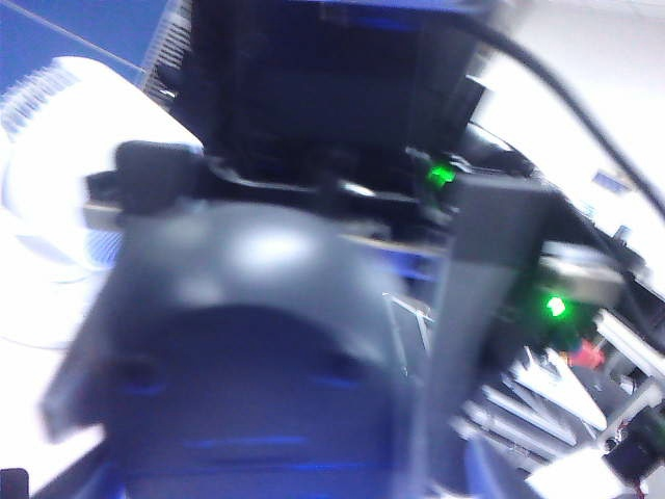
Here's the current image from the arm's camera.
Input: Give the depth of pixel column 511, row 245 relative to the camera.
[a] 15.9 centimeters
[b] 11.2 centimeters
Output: b
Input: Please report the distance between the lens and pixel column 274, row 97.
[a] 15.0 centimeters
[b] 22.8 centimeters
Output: a
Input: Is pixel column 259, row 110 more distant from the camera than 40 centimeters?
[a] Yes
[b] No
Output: b
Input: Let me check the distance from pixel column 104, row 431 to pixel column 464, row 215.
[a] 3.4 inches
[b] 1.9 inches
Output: a
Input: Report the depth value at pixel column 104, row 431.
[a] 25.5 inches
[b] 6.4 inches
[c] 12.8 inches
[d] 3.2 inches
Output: d
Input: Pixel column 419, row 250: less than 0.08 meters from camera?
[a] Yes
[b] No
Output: b
